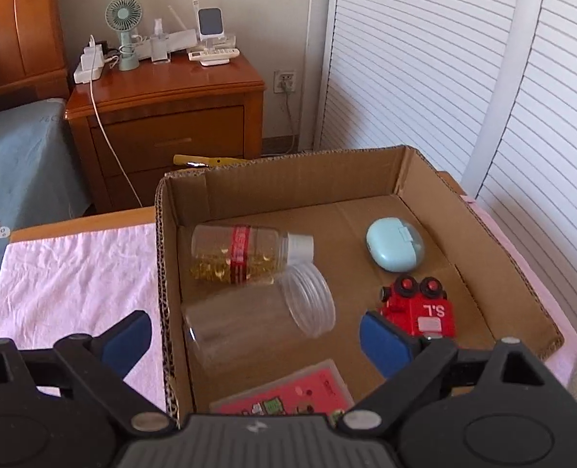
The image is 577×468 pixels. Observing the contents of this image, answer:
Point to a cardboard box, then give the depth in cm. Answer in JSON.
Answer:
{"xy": [493, 247], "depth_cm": 25.4}

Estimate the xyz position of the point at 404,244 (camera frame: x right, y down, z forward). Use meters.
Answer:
(0.099, 0.009, 0.298)

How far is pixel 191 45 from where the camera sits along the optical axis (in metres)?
0.889

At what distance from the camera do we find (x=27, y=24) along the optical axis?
0.612 meters

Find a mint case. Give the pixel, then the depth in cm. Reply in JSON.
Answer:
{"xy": [395, 244], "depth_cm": 29.8}

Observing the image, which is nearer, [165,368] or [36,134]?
[165,368]

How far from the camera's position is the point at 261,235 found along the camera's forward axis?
265 millimetres

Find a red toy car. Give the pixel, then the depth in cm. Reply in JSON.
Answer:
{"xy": [419, 307], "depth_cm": 24.2}

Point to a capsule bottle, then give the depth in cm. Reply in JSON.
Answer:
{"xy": [241, 253], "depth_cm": 25.4}

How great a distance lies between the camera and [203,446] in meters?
0.052

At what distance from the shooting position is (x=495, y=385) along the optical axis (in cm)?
6.8

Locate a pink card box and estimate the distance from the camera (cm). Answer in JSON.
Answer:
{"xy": [284, 393], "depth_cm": 21.4}

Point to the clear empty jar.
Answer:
[260, 317]

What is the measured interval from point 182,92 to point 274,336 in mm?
659

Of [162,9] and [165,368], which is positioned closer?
[165,368]

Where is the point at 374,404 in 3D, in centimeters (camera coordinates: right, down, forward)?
(1.8, 3.4, 6.6)

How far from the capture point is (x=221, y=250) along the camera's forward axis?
0.255 m

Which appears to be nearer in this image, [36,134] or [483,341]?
[483,341]

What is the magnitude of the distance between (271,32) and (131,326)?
119.2 centimetres

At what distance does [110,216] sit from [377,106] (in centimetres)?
81.7

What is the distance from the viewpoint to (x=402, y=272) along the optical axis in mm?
303

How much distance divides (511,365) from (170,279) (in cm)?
20.8

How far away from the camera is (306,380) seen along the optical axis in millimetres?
221
